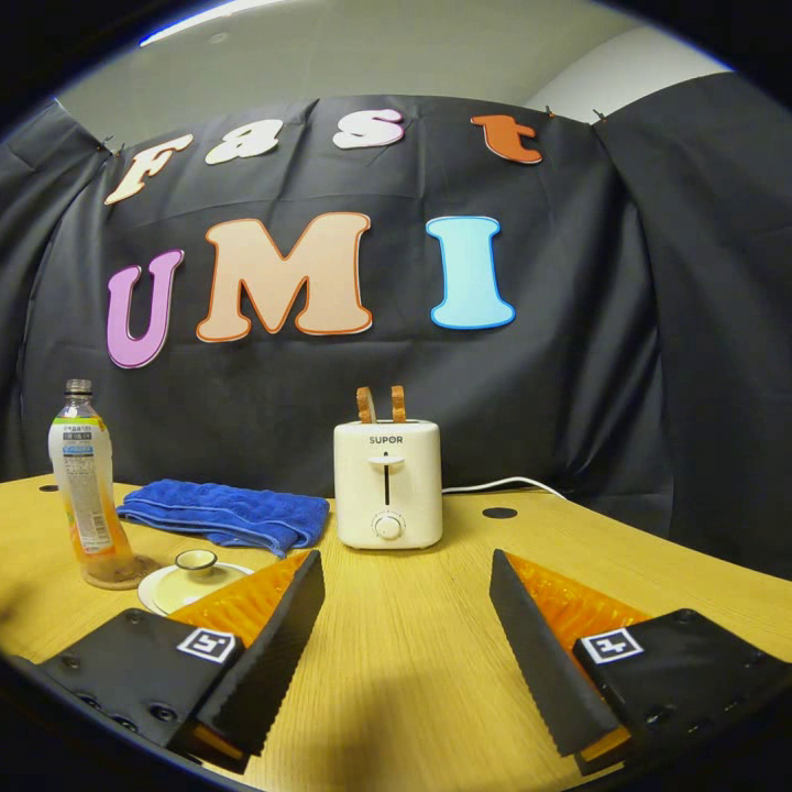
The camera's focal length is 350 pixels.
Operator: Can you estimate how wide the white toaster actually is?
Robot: 12.6 cm
